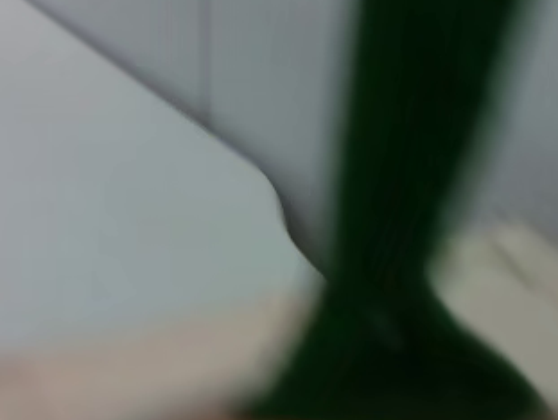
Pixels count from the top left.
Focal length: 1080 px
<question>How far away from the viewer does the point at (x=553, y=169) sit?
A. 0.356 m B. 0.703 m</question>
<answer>A. 0.356 m</answer>
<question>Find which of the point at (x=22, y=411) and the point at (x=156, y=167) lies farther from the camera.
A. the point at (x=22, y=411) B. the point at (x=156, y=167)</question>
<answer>B. the point at (x=156, y=167)</answer>
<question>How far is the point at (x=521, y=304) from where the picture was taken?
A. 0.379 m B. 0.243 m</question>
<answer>A. 0.379 m</answer>
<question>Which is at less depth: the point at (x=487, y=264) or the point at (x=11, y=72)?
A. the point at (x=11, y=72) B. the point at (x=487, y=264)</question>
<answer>B. the point at (x=487, y=264)</answer>
